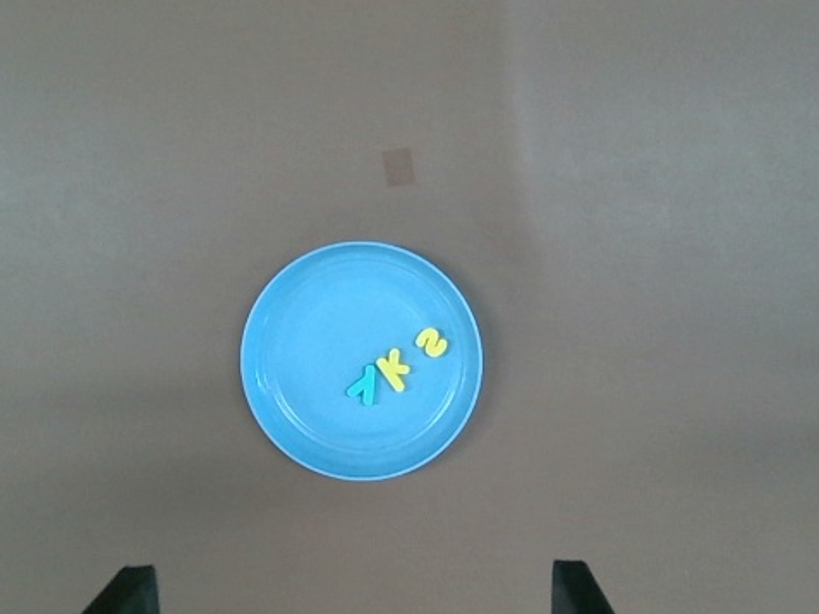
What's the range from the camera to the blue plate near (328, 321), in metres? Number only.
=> 0.559
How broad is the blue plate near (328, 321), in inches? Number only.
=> 7.7
